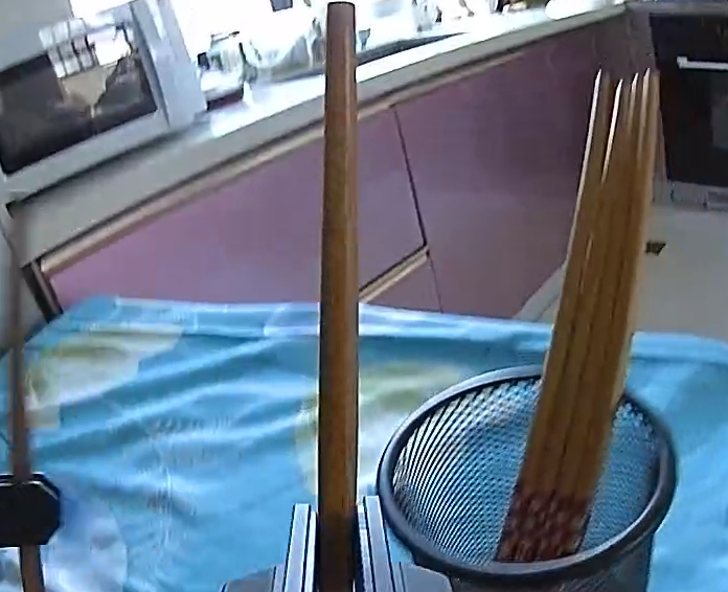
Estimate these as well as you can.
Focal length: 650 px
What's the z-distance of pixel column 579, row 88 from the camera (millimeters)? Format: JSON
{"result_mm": 1823}
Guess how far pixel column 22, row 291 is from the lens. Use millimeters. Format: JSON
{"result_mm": 634}
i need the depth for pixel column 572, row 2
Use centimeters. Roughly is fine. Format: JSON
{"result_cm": 189}
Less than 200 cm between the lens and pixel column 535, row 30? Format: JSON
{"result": true}
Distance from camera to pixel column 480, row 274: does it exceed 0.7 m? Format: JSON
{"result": true}
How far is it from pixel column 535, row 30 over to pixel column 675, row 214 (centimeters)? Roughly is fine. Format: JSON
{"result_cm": 103}
